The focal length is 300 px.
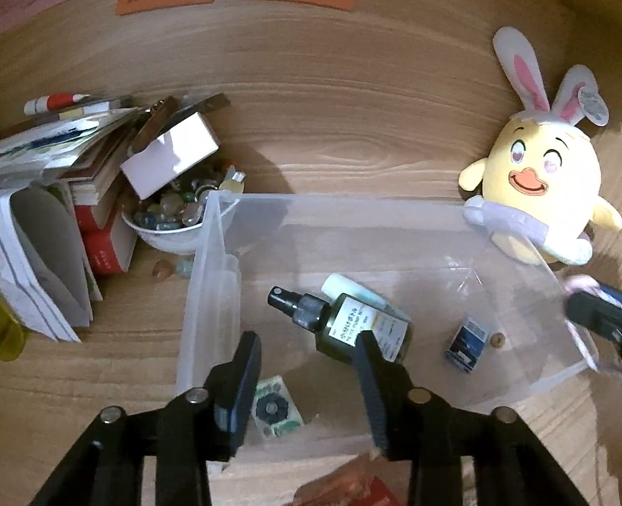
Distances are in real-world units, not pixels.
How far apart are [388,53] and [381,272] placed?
213 mm

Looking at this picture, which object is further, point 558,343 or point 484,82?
point 484,82

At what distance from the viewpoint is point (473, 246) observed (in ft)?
0.853

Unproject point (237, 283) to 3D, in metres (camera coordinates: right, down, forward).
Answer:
(-0.057, 0.023, 0.224)

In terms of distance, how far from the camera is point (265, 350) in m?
0.194

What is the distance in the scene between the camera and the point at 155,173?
0.192 metres

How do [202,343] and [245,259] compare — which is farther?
[245,259]

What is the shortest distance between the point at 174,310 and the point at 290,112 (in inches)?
8.08

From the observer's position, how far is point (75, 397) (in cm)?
14.0

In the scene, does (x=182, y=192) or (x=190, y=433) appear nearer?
(x=190, y=433)

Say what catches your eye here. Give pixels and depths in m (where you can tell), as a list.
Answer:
- dark green spray bottle (338, 324): 0.165 m
- clear plastic bin (333, 201)
- small green-printed packet (275, 411): 0.150 m
- pale green tube (353, 288)
- small blue box (466, 341): 0.202 m

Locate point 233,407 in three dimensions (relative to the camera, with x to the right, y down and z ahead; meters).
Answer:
(-0.021, 0.041, 0.069)

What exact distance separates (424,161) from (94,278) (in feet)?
1.194

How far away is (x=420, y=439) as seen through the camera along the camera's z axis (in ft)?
0.182

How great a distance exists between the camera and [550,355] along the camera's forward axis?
0.555 feet

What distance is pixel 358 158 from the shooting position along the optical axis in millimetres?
313

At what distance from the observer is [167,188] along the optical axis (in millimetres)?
208

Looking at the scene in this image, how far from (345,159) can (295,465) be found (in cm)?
28.5
